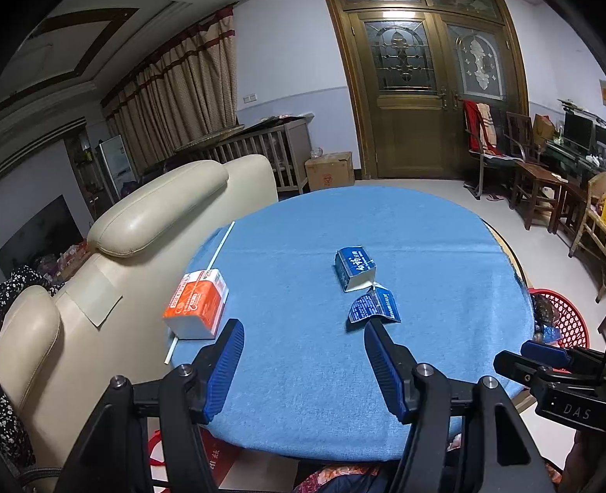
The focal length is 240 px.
1. Give the depth of the surface at column 415, row 452 relative to the camera.
[A] 1.2 cm
[B] 6.8 cm
[C] 3.8 cm
[D] 2.1 cm
[C]
2. Find the depth of the white straw @ column 221, row 244.
[A] 39.8 cm
[B] 69.3 cm
[C] 22.8 cm
[B]
3. The surface at column 202, row 387 vs the orange carton @ column 198, row 304: is the first one farther from the camera?
[A] No
[B] Yes
[A]
4. Is the surface at column 140, row 155 farther from the camera than the surface at column 155, row 353?
[A] No
[B] Yes
[B]
5. Check if the surface at column 277, row 392 is closer to camera than the surface at column 148, row 179.
[A] No
[B] Yes
[B]
6. Judging from the image, how far is the orange carton @ column 198, row 304 from the white straw @ column 221, row 244?
[A] 34.0 cm
[B] 23.2 cm
[A]
7. What's the distance to the surface at column 145, row 235 from the camera position?
[A] 30.0 cm
[B] 48.0 cm
[C] 18.8 cm
[B]
